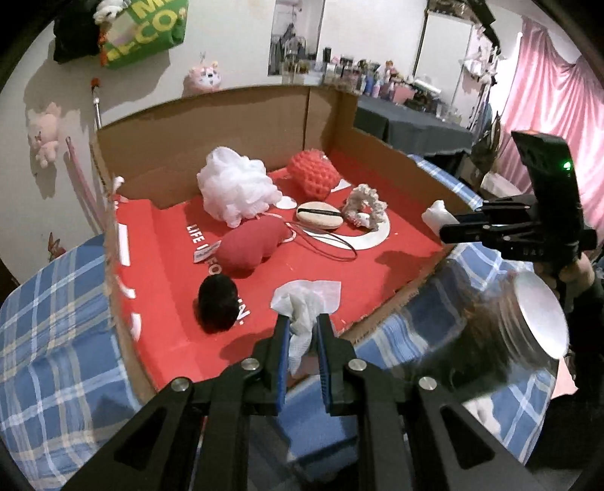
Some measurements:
How far does the camera sit from the black pompom at column 218, row 301 (mm)? Answer in a sentence.

The black pompom at column 218, row 301 is at a depth of 158 millimeters.

Let me know the depth of the powder puff at column 320, row 220. Measure in mm. Answer in a sentence.

The distance between the lens and the powder puff at column 320, row 220 is 254 millimeters.

Estimate depth: the red-lined cardboard box at column 234, row 125. Measure in mm. Answer in a sentence.

Seen from the camera, the red-lined cardboard box at column 234, row 125 lies at a depth of 248 millimeters.

Which is farther out, the red soft pouch at column 251, row 245 or the crumpled white tissue at column 302, row 306? Answer in a sentence.

Of the red soft pouch at column 251, row 245 and the crumpled white tissue at column 302, row 306, the one with the larger depth is the red soft pouch.

